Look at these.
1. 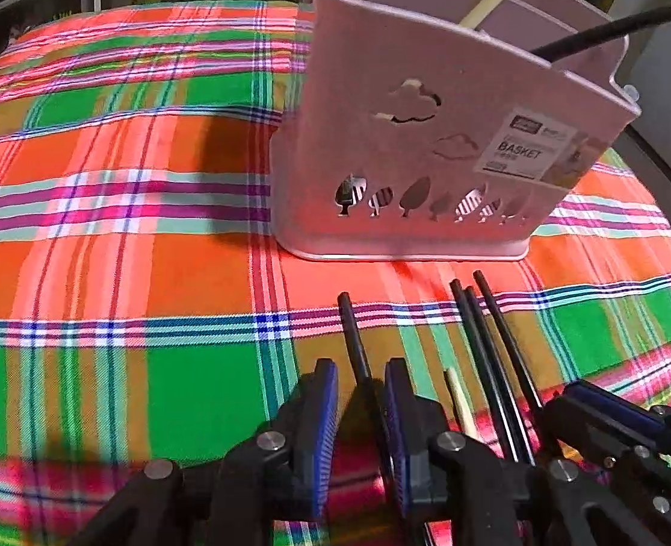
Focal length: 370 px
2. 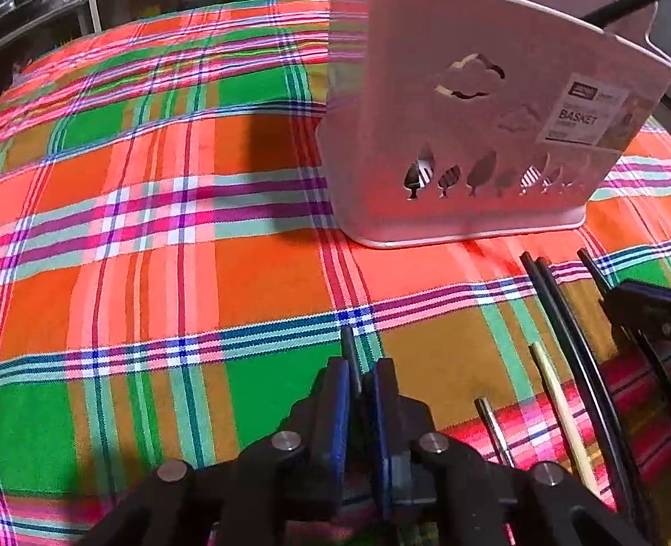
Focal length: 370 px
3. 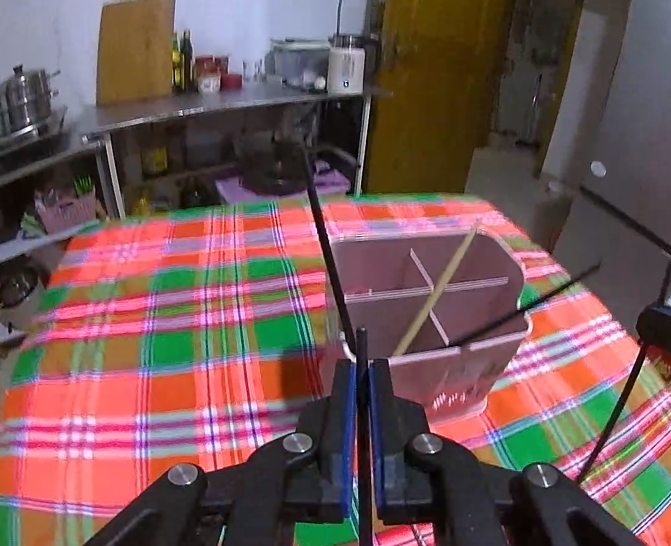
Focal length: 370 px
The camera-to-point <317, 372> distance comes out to 34.0cm.
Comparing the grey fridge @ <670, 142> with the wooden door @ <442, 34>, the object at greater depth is the wooden door.
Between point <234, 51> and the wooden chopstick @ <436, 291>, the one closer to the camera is the wooden chopstick @ <436, 291>.
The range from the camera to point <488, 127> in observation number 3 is 313.9cm.
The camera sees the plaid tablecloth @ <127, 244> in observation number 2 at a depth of 14.4cm.
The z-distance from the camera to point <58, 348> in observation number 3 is 31.7cm.
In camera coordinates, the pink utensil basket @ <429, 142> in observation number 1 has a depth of 12.3cm.
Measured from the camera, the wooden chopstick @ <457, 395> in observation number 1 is 13.6cm away.
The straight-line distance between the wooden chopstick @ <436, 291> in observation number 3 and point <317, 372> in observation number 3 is 14.5cm.
